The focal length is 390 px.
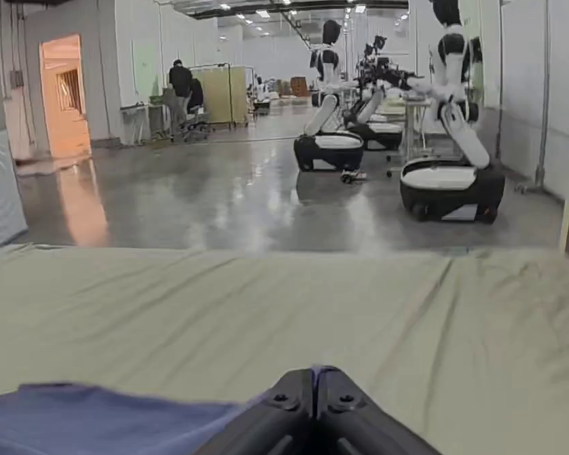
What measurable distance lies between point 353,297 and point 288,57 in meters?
7.764

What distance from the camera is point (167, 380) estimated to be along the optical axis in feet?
2.032

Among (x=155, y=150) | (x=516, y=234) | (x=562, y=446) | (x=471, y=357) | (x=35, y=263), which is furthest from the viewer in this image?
(x=155, y=150)

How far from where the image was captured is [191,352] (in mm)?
693

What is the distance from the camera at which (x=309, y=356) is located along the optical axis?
66.5 cm

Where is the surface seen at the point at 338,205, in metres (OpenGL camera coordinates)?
(0.422, 0.175, -3.004)

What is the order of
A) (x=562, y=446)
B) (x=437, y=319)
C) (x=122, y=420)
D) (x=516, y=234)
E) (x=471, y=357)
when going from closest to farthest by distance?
(x=562, y=446), (x=122, y=420), (x=471, y=357), (x=437, y=319), (x=516, y=234)

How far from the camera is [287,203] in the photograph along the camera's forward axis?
314.7 centimetres

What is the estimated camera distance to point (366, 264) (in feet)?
3.253

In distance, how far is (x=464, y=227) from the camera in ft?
7.743

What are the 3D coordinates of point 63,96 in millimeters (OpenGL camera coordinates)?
(-4784, 2750, -7165)

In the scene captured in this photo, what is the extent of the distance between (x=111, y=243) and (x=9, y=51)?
266.06 inches

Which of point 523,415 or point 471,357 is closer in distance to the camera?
point 523,415

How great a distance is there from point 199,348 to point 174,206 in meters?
2.749

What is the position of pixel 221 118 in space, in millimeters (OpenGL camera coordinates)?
(-1353, 2287, -7866)

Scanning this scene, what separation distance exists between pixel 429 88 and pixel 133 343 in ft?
6.963

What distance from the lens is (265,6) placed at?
7258 mm

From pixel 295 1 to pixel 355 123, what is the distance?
448.3cm

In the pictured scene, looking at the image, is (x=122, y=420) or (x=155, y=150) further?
(x=155, y=150)

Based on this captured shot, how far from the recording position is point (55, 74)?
273.76 inches

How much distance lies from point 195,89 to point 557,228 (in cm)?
695.8

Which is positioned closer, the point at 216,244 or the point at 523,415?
the point at 523,415

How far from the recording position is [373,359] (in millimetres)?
639
